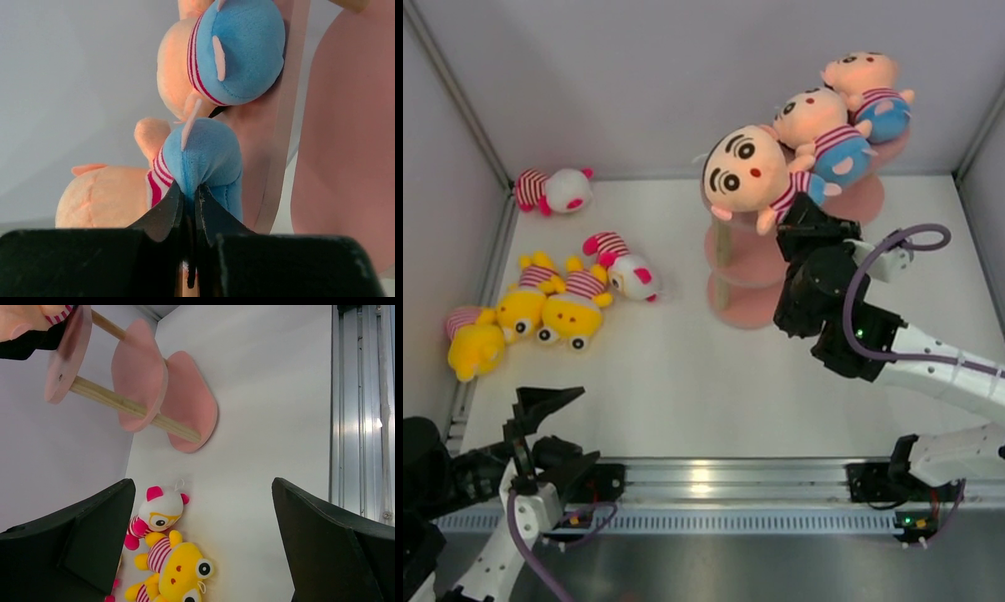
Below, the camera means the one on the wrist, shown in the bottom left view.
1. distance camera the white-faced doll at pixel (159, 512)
roughly 54.8 centimeters
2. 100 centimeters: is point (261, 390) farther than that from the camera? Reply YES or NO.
NO
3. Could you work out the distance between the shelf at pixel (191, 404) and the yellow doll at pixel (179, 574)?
roughly 43.3 centimeters
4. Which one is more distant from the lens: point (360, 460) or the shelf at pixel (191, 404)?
the shelf at pixel (191, 404)
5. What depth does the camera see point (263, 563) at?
roughly 44.8 centimeters
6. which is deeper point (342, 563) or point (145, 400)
point (145, 400)
